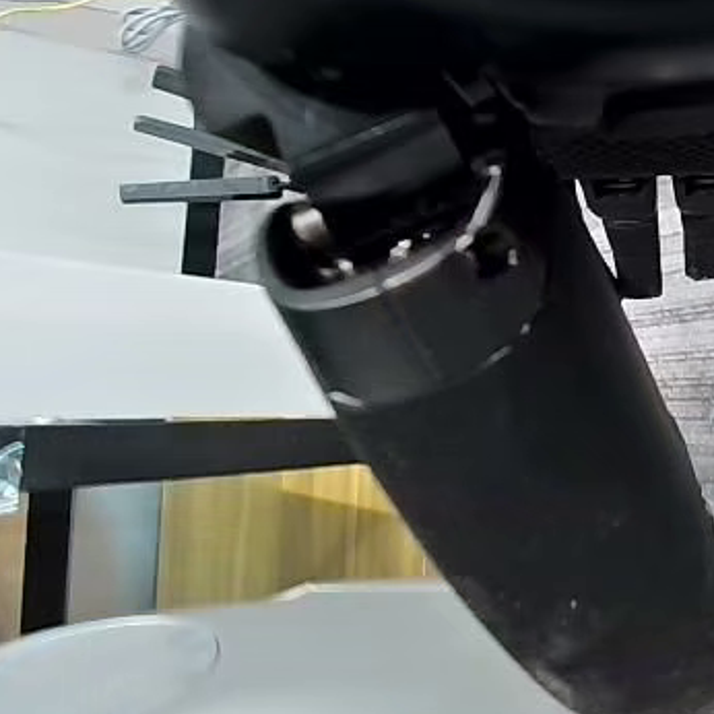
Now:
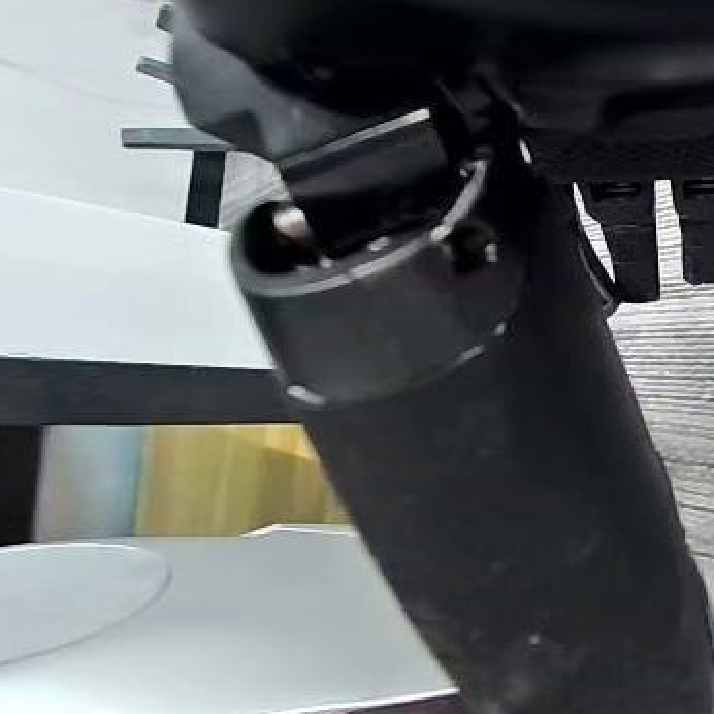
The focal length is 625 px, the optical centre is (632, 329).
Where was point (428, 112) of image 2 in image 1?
on the gripper
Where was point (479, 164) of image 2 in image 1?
on the gripper
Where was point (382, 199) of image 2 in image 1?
on the gripper
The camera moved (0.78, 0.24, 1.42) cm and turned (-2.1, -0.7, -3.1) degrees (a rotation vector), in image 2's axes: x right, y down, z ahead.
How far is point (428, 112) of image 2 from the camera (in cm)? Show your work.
Match in image 1: it moves with the camera, so can't triangulate
Depth by eye ≈ 5.4 cm
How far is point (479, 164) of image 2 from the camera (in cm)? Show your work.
Match in image 1: it moves with the camera, so can't triangulate
Depth by eye ≈ 5.8 cm
